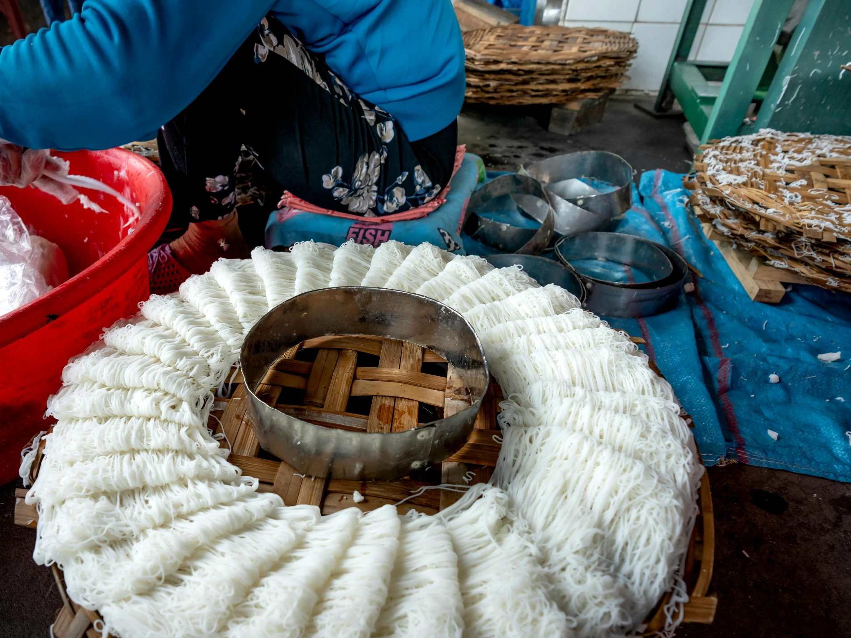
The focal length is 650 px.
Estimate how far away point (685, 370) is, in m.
1.143
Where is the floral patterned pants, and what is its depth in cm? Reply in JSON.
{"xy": [296, 138], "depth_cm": 101.6}
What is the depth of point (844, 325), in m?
1.229
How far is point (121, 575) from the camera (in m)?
0.547
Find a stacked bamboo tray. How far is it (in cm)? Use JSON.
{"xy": [544, 62], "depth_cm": 196.4}
